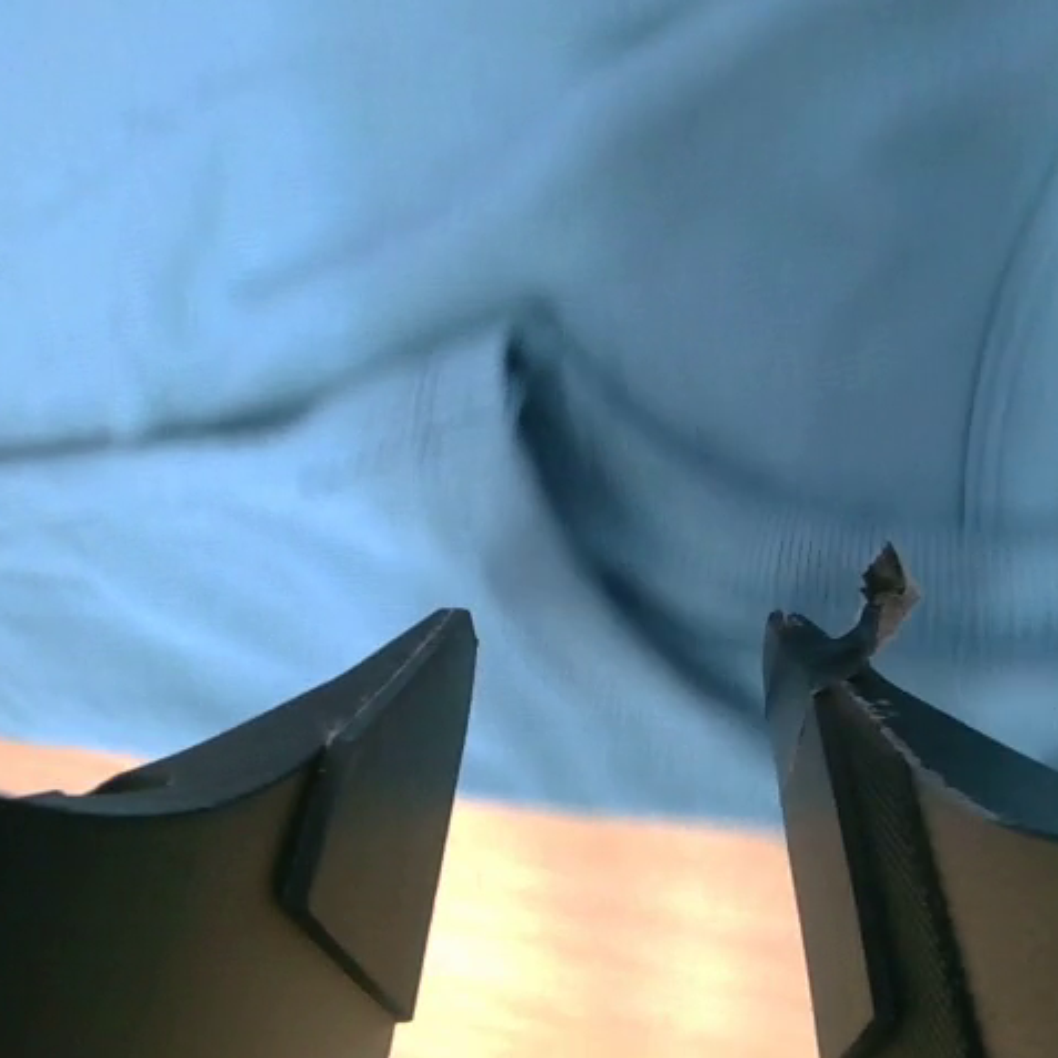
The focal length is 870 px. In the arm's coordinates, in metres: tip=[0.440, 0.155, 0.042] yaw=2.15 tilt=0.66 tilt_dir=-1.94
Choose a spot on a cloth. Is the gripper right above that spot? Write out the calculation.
Cloth: at (580, 322)
Going straight down, the gripper lands at: (669, 582)
Error right in the picture ~ -0.017 m
Error up in the picture ~ 0.048 m
Picture right, in the arm's axes = (cos(yaw), sin(yaw)) = (cos(2.15), sin(2.15)) = (-0.547, 0.837)
Picture up, in the arm's axes = (-sin(yaw), cos(yaw)) = (-0.837, -0.547)
Move = error right * picture right + error up * picture up = -0.017 * (-0.547, 0.837) + 0.048 * (-0.837, -0.547) = (-0.031, -0.040) m
Target = tip + move = (0.440, 0.155) + (-0.031, -0.040) = (0.409, 0.115) m
Distance to move = sqrt((-0.031)**2 + (-0.040)**2) = 0.051 m
Lined up (within 0.02 m)? 0.051 >= 0.02, so no
